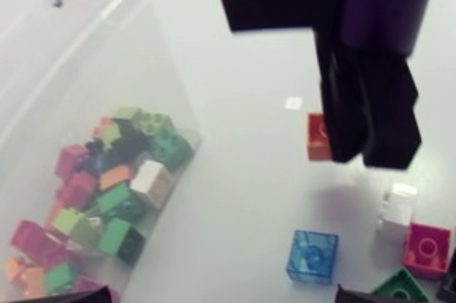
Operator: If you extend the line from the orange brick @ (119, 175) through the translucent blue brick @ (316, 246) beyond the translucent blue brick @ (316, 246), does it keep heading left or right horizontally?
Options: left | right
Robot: right
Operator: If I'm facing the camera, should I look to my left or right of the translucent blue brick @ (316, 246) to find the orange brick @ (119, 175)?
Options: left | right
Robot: right
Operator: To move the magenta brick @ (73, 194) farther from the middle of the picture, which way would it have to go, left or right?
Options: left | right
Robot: left
